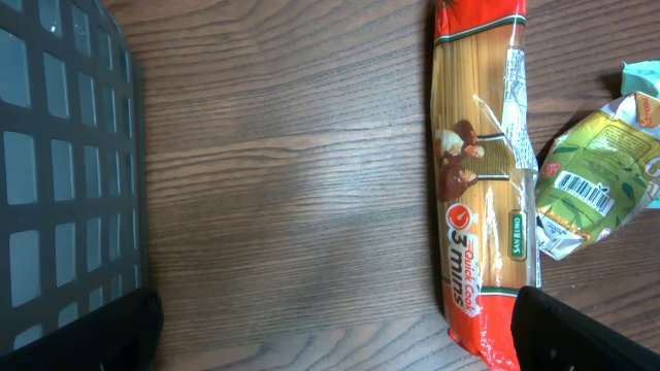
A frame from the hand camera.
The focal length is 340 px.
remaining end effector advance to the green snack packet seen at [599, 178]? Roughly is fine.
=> 145 millimetres
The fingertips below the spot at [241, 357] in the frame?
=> no
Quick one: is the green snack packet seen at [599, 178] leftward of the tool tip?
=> no
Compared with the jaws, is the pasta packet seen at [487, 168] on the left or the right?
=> right
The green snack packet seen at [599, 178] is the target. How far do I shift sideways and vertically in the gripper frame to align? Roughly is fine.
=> right 192 millimetres / down 27 millimetres
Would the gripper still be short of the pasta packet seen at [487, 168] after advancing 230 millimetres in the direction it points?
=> no
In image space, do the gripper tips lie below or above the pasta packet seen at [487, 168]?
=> below
